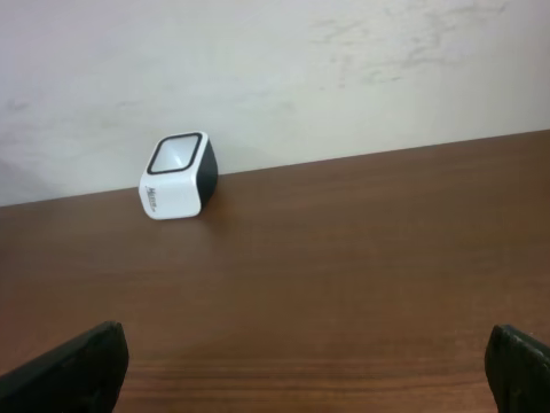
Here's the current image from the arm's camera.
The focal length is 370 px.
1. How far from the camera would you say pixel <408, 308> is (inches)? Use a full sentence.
The range from the camera to pixel <408, 308> is 12.3 inches.
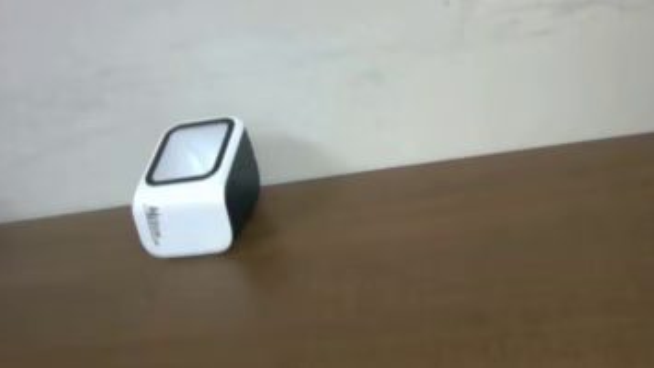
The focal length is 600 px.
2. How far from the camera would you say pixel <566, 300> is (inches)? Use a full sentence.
The range from the camera to pixel <566, 300> is 14.7 inches.
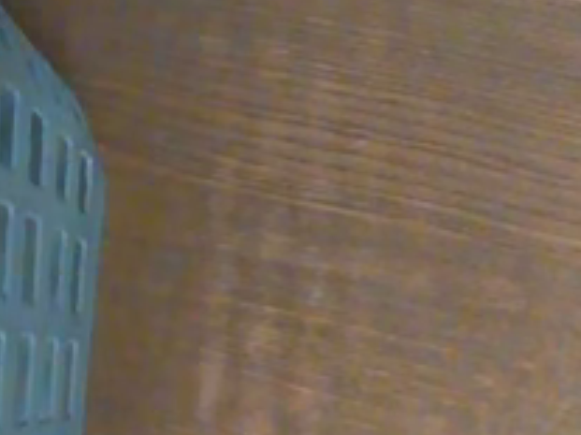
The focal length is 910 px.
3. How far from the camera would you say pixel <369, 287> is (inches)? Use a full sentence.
The range from the camera to pixel <369, 287> is 14.4 inches.
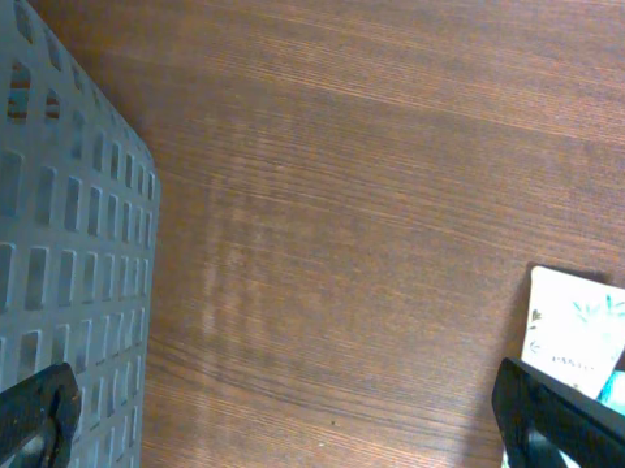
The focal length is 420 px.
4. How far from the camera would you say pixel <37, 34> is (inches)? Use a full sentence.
The range from the camera to pixel <37, 34> is 6.7 inches.
